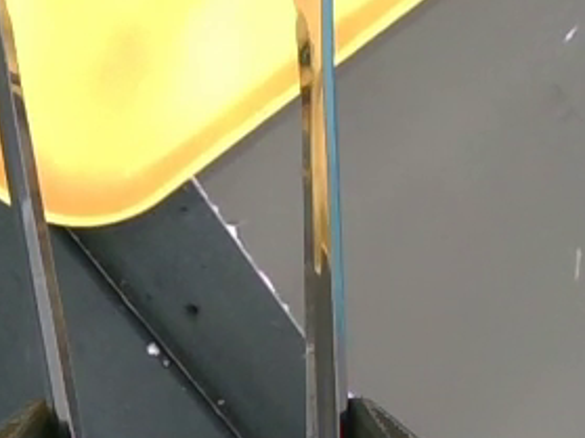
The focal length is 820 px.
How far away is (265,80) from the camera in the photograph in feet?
0.786

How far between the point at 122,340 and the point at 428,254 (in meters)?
0.104

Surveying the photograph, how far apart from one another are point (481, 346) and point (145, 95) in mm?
147

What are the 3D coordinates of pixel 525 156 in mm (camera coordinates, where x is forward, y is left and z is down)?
(277, -75, -20)

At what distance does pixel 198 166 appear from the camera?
0.231 m

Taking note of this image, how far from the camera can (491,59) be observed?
265mm

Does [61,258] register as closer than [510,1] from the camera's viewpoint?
Yes

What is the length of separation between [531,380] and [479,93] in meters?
0.109

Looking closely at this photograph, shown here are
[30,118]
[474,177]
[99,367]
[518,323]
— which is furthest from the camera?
[518,323]

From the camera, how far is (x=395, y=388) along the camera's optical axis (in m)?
0.285

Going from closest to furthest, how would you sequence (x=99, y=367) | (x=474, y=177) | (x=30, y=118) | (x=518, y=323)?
(x=30, y=118), (x=99, y=367), (x=474, y=177), (x=518, y=323)

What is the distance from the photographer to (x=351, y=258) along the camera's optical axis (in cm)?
26.7

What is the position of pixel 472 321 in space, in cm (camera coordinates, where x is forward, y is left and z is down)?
(28.8, -6.2, 3.6)

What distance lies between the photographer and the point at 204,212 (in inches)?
9.88

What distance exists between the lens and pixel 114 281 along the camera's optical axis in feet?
0.803

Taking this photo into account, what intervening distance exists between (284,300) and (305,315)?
0.058ft

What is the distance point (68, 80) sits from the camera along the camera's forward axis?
22.4 centimetres

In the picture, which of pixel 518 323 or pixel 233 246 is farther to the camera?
pixel 518 323

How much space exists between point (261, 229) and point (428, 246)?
0.058 metres

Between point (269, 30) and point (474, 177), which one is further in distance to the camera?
point (474, 177)

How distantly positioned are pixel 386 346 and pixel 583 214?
0.082 meters

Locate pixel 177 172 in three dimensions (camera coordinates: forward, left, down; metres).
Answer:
(0.231, 0.033, -0.013)

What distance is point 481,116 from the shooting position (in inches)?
10.58
